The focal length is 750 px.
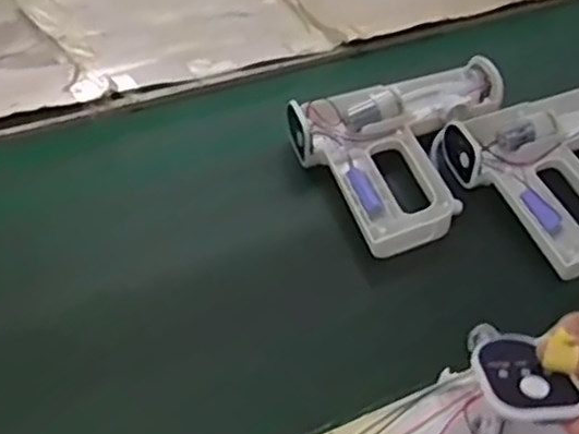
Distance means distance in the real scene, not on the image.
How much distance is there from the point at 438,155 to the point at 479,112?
0.231ft

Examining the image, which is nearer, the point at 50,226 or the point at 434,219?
the point at 434,219

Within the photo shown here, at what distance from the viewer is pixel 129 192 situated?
28.74 inches

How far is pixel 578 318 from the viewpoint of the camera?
39.4 cm

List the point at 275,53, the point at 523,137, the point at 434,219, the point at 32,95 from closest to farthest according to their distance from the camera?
the point at 434,219 < the point at 523,137 < the point at 32,95 < the point at 275,53

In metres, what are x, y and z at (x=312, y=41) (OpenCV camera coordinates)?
(0.027, -0.198, 0.864)

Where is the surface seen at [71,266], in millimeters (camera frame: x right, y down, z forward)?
(-204, 47, 738)

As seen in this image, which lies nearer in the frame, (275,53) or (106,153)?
(106,153)

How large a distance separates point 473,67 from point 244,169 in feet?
0.84

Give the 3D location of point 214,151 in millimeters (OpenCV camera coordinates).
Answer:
(-70, -62, 732)

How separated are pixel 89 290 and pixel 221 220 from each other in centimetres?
14.4

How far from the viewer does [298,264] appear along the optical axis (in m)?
0.68

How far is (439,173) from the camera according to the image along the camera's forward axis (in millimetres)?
680

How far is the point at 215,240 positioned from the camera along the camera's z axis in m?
0.72

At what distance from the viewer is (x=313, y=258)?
667 mm

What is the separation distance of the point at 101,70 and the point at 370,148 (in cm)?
31.8

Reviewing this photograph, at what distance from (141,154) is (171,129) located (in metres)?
0.04

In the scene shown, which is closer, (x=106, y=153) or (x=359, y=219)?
(x=359, y=219)

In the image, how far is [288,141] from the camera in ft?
2.35

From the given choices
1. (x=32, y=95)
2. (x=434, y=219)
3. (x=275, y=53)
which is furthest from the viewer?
(x=275, y=53)

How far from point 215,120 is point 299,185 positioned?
11.9 centimetres

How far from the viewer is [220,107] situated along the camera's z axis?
76.8 centimetres

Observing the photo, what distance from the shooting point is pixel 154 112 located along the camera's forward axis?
30.45 inches
